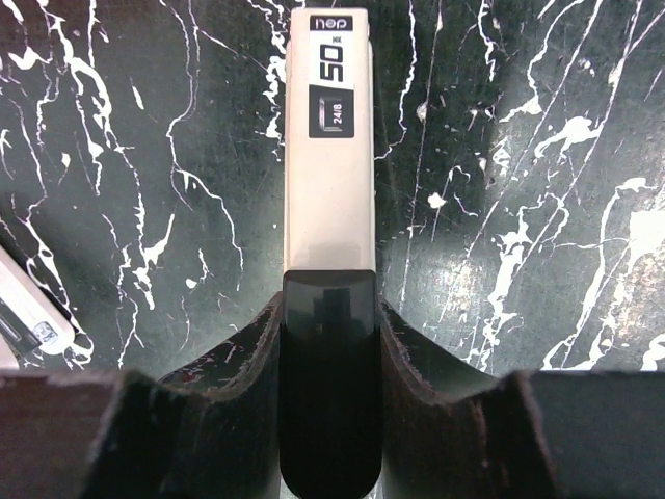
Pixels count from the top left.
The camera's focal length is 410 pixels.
Prompt: Estimate the real-world distance between the spot at pixel (107,341) and the spot at pixel (131,56). Say it as you would aloud.
Response: seventeen centimetres

Prompt: Along the viewing direction, how far away is the spot at pixel (335,185)? Say it as you would aloud.
Response: twelve centimetres

Prompt: So how far away from us is the spot at pixel (487,335) in this picture? Say it as you would aloud.
Response: nineteen centimetres

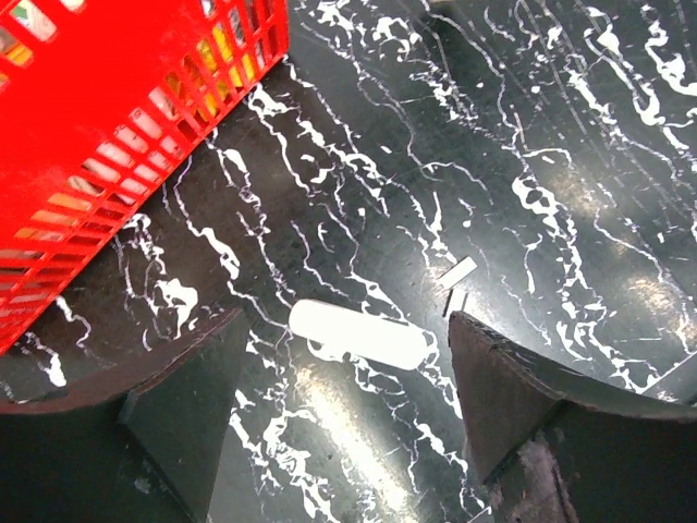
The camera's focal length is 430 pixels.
Prompt: Estimate the real-world distance between the spot at pixel (538,241) and the spot at pixel (394,244). Say it as you would aloud.
Response: twelve centimetres

Prompt: Along the viewing direction, how far away is the spot at pixel (246,354)? Say it as you would aloud.
Response: thirty-six centimetres

Prompt: So how far away from us is the spot at pixel (598,87) in this picture? Say it as you would aloud.
Response: thirty-seven centimetres

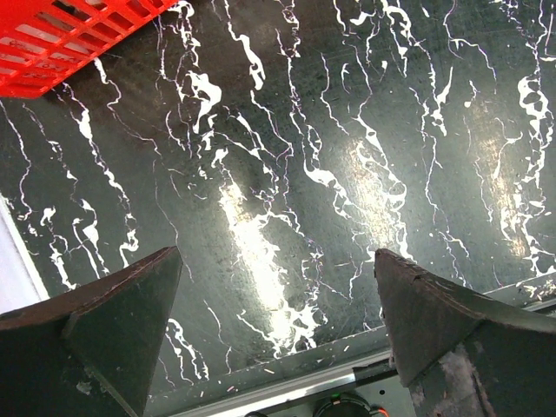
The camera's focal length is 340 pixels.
Prompt: Estimate the real-world distance between the spot at pixel (496,371) and the spot at pixel (132,84). Say it as you would aloud.
Response: thirty-six centimetres

Prompt: Along the viewing direction, how far away is the spot at pixel (233,165)? Say it as you would aloud.
Response: thirty-four centimetres

Prompt: So how far away from us is the spot at pixel (183,34) in this picture? Say it as you would aloud.
Response: thirty-two centimetres

